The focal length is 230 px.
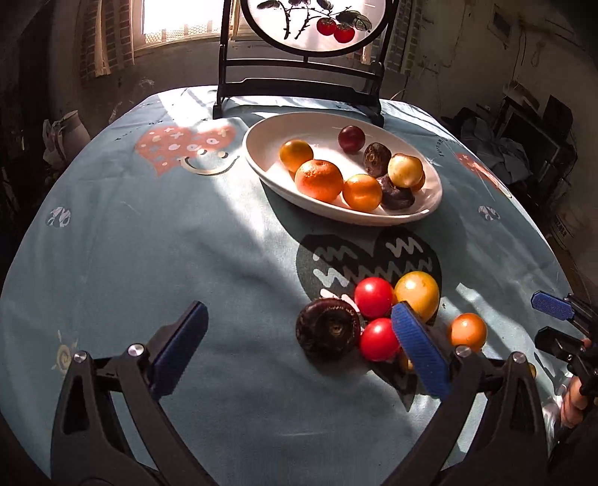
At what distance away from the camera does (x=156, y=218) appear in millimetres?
191

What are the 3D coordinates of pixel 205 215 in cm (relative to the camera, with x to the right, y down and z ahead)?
(-8.9, -2.0, 20.4)

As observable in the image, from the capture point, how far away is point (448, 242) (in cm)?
22.8

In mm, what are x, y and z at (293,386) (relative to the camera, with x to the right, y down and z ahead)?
(-3, 95, 124)

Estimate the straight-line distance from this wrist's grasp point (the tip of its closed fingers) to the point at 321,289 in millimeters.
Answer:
47

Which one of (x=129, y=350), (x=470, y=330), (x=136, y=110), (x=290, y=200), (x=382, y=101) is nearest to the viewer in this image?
(x=129, y=350)

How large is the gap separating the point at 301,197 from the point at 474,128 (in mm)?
1245

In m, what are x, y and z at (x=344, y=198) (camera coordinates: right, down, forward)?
(0.044, -0.038, 0.218)

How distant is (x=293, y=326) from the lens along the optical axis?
152mm

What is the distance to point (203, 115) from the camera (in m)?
0.369

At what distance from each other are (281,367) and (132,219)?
7.61 inches

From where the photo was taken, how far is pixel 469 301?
0.587 ft

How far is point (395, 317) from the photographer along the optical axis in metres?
0.107

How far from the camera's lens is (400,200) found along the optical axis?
0.220 m

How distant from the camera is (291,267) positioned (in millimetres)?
183

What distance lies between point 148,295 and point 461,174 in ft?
1.599

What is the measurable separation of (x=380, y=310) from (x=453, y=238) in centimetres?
16.4

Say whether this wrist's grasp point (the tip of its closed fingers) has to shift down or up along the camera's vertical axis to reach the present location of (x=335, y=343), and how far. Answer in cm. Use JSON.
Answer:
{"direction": "down", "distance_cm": 3.2}

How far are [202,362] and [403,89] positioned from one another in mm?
1344

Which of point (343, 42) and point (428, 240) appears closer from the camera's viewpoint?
point (428, 240)

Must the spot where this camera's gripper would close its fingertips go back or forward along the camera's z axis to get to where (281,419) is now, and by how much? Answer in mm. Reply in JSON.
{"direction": "back", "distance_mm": 23}

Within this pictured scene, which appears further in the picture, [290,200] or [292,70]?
[292,70]

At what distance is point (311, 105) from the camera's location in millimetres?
482

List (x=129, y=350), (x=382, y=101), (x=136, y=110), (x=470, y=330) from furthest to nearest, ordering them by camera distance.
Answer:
(x=382, y=101), (x=136, y=110), (x=470, y=330), (x=129, y=350)

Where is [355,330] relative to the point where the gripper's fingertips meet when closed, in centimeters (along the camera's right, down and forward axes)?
(3.7, 2.6, 0.8)

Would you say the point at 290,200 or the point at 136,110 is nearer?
the point at 290,200

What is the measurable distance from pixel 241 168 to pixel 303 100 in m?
0.355
